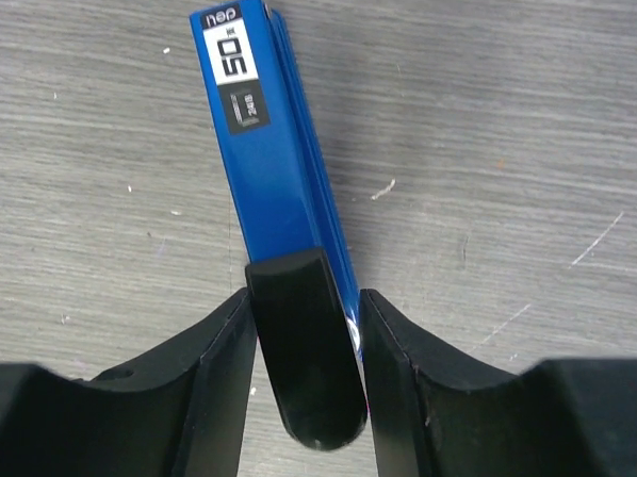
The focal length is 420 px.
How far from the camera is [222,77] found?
0.127 m

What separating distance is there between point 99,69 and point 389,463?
6.79 inches

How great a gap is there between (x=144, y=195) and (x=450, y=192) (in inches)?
5.06

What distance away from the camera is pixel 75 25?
16.2 centimetres

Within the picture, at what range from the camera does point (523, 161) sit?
0.169 metres

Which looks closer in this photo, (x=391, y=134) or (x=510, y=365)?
(x=391, y=134)

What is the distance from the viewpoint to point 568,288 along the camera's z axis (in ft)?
0.596

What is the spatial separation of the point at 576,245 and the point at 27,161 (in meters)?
0.236

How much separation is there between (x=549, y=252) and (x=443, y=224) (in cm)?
4.7

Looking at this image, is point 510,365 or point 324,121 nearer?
point 324,121

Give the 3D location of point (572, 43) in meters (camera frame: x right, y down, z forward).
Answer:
(0.096, -0.074, 0.158)

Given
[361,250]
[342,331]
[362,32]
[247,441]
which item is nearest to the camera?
[342,331]

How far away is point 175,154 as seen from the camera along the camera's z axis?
173 mm

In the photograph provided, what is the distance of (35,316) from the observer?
0.632 feet

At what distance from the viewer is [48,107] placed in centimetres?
16.9

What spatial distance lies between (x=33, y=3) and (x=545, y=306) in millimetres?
243

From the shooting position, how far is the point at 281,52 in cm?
13.9

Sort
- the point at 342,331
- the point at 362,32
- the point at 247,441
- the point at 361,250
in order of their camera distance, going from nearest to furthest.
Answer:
the point at 342,331
the point at 362,32
the point at 361,250
the point at 247,441

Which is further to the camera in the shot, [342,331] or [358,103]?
[358,103]

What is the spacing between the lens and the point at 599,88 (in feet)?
0.531

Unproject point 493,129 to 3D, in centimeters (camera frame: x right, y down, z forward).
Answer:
(6.9, -4.3, 16.7)

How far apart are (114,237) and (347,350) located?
0.118 m

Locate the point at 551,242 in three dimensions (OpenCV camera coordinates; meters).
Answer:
(0.099, 0.002, 0.177)
